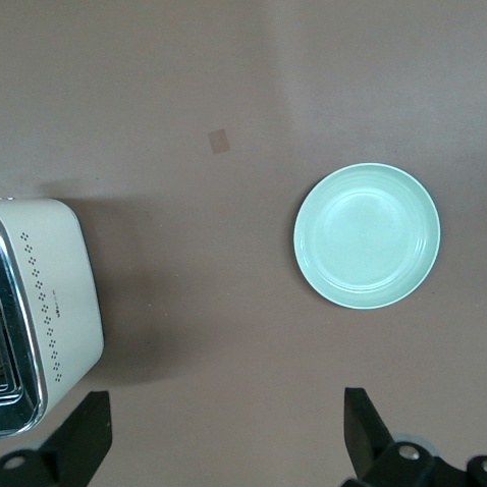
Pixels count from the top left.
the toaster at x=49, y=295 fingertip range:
35 centimeters
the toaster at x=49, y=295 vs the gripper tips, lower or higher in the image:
higher
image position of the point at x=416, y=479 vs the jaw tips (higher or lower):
lower
